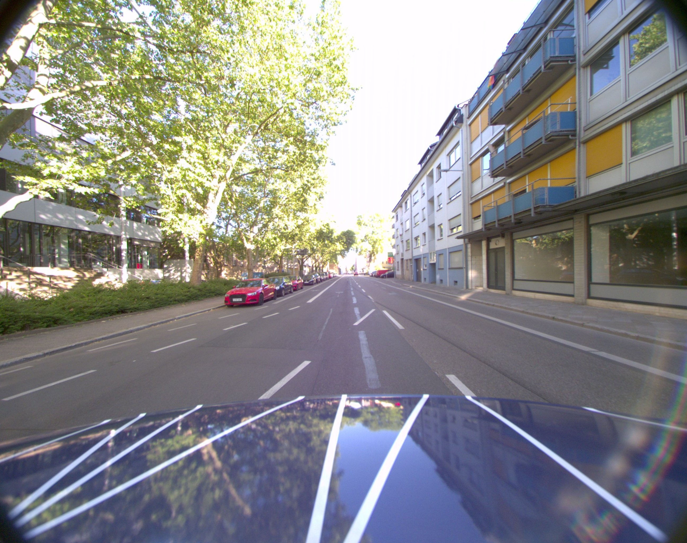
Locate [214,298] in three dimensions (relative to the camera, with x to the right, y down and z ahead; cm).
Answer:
(-846, 156, 1561)

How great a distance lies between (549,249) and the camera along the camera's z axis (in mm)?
12766

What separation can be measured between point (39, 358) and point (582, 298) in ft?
52.5

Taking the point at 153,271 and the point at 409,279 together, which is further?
the point at 409,279

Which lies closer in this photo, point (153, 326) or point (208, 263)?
point (153, 326)

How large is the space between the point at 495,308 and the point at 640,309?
13.1 ft

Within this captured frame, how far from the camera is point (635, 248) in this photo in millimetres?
12708

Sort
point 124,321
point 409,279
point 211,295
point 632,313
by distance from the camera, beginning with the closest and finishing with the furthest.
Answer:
point 632,313, point 124,321, point 211,295, point 409,279

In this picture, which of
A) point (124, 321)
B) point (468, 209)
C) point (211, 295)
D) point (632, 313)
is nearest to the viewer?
point (632, 313)

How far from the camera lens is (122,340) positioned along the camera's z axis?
23.2ft

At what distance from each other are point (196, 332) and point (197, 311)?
453cm

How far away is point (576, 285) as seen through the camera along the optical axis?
30.1 ft

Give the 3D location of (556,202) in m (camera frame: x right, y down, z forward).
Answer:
(7.95, -2.68, 9.05)

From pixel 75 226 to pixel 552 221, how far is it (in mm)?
31357

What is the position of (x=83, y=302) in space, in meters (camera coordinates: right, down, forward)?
(-9.50, 1.03, 8.76)

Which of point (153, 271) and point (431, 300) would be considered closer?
point (431, 300)

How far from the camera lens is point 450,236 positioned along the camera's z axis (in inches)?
795

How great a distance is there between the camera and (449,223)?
20.6m

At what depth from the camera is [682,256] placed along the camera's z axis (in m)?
14.6

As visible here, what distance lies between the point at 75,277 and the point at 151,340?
43.8 ft

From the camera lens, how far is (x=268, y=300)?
13830 mm

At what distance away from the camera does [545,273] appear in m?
12.8

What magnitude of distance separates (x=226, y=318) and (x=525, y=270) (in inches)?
587
